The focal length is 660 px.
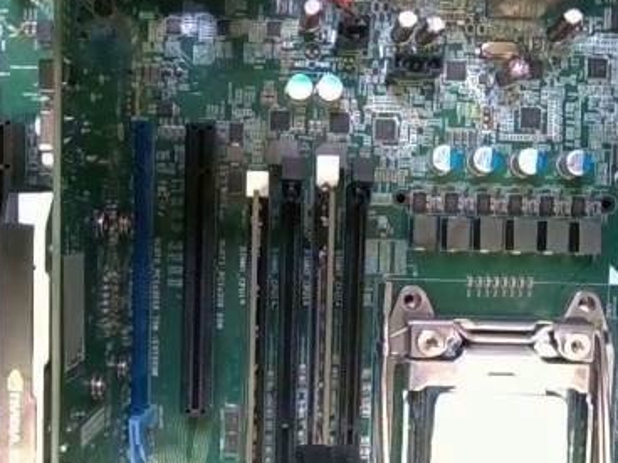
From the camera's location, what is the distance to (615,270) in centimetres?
21.5

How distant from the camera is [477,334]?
0.209 meters

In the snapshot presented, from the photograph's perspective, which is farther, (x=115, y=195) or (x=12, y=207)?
(x=115, y=195)

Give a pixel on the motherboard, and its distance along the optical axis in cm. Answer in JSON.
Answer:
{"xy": [531, 74], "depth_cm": 21.4}

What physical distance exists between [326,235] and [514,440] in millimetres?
87

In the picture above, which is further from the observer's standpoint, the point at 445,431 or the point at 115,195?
the point at 445,431

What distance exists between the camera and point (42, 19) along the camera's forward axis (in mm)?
207

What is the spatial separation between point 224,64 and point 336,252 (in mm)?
69

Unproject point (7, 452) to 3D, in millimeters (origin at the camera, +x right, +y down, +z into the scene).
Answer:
(-65, 48, 137)

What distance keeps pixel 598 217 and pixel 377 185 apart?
7.2cm

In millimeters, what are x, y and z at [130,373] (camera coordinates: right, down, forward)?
(-54, 43, 197)

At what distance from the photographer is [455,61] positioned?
0.699ft

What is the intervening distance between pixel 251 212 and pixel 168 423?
7.5cm

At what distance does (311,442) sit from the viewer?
8.13 inches

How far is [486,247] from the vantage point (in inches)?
8.17

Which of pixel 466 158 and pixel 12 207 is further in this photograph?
pixel 466 158

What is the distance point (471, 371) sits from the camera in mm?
207

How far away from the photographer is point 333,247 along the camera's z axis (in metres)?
0.201
